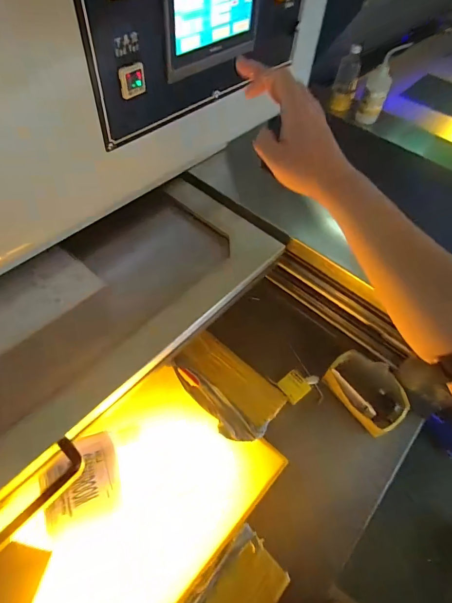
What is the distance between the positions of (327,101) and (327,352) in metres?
0.893

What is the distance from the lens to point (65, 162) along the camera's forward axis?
63.3 cm

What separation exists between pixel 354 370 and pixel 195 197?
0.630 meters

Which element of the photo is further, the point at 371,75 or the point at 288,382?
the point at 371,75

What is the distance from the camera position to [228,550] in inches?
28.64

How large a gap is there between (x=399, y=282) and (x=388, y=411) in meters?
0.690

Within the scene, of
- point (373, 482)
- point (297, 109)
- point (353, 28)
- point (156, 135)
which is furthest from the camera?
point (353, 28)

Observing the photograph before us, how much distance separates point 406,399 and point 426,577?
386mm

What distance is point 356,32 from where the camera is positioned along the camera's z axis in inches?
43.62

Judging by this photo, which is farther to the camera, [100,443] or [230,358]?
[230,358]

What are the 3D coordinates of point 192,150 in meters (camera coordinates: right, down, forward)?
(-0.066, -0.300, 0.706)

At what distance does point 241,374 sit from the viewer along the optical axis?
3.134 ft

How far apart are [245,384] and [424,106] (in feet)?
5.514

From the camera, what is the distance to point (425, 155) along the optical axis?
125.1 centimetres

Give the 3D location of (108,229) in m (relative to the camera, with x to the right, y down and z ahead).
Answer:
(-0.288, -0.176, 0.873)

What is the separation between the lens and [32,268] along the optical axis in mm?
771

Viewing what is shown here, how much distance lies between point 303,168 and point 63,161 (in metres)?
0.467

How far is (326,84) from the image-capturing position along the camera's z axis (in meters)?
1.222

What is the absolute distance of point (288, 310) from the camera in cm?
101.3

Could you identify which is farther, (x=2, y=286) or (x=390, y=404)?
(x=390, y=404)

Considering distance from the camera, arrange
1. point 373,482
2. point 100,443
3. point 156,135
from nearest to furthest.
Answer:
point 156,135, point 100,443, point 373,482

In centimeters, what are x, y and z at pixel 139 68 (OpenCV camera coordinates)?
(-10.9, -29.3, 44.9)

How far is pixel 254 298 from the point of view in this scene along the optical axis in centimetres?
102.5
